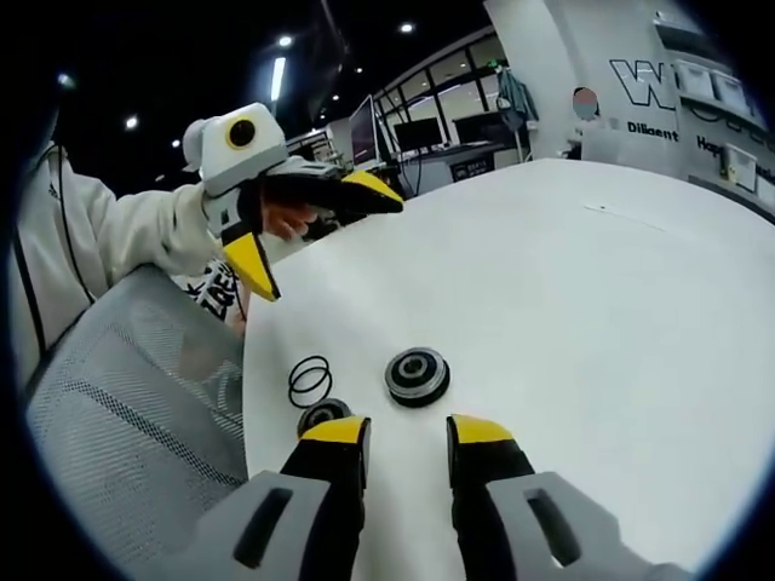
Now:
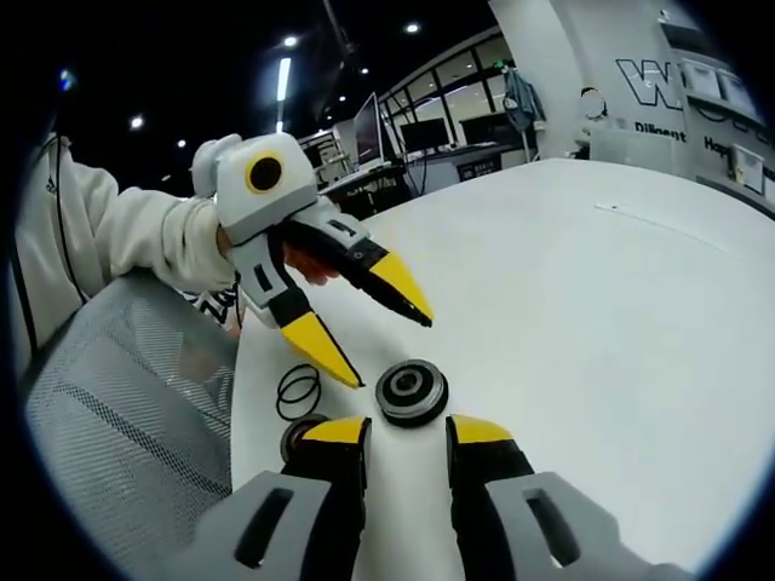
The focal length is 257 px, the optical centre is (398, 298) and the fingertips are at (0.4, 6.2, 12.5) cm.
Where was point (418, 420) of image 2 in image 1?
[424, 400]
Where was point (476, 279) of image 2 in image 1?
[471, 274]
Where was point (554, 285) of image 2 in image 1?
[544, 281]
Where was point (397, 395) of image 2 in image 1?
[405, 377]
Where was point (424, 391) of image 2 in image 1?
[428, 375]
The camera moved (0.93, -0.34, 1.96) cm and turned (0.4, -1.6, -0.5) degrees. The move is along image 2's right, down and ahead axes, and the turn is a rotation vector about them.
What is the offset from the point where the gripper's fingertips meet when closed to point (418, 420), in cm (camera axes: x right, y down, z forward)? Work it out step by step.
Same point in image 1: (424, 400)
Lens distortion: too large to triangulate
Estimated depth ≈ 13.4 cm
Right of the camera ≈ 1.2 cm
Down from the camera ≈ 6.9 cm
From the fingertips = (right, down, depth) − fingertips = (1.2, 6.9, 13.4) − (0.4, 6.2, 12.5) = (0.8, 0.7, 0.9) cm
If I closed now, would that point be between the fingertips? maybe
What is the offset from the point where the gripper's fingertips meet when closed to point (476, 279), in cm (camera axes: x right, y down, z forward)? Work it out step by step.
Same point in image 1: (471, 274)
Lens distortion: small
Without the rotation = (471, 274) rotated by (-0.4, 1.6, 0.5) degrees = (479, 276)
Parallax in x = 479 − 476 = 3 px, too small to triangulate
Estimated depth ≈ 25.3 cm
Right of the camera ≈ 7.9 cm
Down from the camera ≈ -2.0 cm
From the fingertips = (right, down, depth) − fingertips = (7.9, -2.0, 25.3) − (0.4, 6.2, 12.5) = (7.5, -8.2, 12.8) cm
If I closed now, would that point be between the fingertips? no
